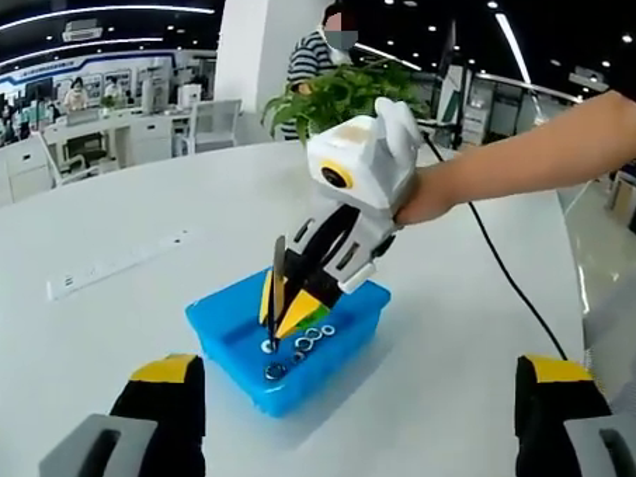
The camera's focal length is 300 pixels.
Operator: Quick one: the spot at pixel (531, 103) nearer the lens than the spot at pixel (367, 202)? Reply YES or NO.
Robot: NO
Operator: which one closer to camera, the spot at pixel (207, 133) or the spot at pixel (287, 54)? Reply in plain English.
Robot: Comparing the spot at pixel (207, 133) with the spot at pixel (287, 54), the nearer to the camera is the spot at pixel (207, 133).
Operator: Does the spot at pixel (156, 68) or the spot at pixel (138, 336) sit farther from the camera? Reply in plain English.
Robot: Of the pair the spot at pixel (156, 68) and the spot at pixel (138, 336), the one farther out is the spot at pixel (156, 68).
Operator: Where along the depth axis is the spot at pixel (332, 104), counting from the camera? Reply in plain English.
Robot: The depth at the spot at pixel (332, 104) is 0.64 m.
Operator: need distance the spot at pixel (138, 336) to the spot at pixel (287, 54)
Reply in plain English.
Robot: The distance from the spot at pixel (138, 336) to the spot at pixel (287, 54) is 3.40 m.
